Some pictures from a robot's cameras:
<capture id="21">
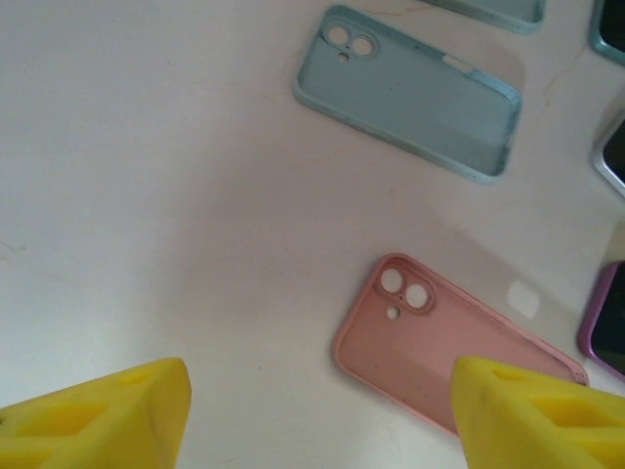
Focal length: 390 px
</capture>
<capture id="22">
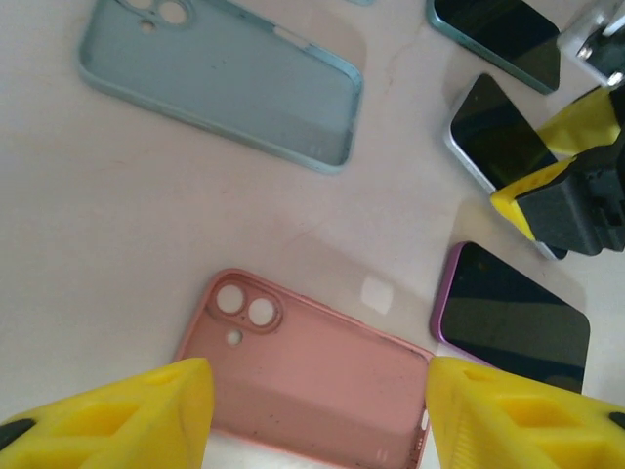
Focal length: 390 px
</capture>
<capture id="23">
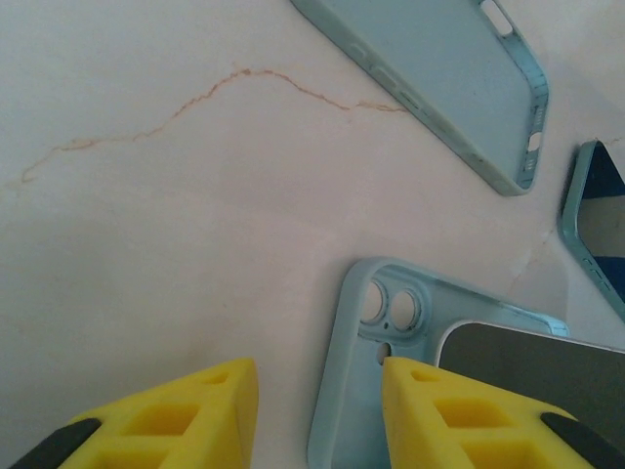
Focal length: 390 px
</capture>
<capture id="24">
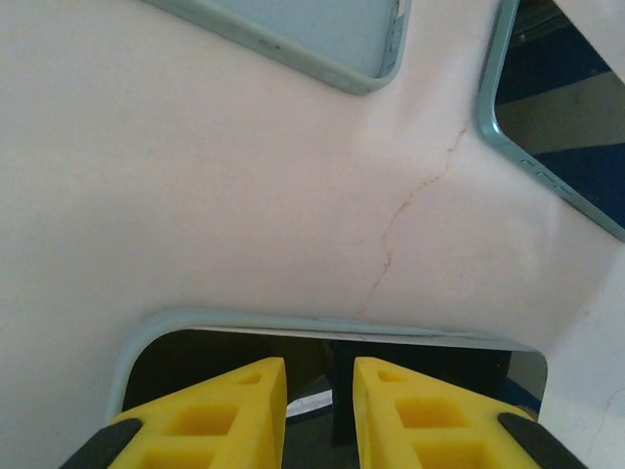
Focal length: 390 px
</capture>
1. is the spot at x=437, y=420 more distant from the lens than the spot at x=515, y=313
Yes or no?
No
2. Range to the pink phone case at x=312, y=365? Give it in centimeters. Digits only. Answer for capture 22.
20.4
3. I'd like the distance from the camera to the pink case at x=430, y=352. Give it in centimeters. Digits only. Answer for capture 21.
22.0
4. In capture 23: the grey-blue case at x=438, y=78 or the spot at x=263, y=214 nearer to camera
spot at x=263, y=214
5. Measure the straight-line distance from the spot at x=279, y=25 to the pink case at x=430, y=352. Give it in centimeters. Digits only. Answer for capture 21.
22.5
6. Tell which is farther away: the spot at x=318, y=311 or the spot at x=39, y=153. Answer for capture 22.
spot at x=318, y=311
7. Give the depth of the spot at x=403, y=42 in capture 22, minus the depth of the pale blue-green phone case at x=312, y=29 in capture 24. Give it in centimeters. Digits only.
15.7
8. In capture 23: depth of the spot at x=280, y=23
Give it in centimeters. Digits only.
11.9
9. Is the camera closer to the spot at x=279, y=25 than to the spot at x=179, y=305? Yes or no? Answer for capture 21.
No
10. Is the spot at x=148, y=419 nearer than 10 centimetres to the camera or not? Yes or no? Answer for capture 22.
Yes
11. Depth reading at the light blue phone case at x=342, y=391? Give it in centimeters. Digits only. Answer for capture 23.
11.8
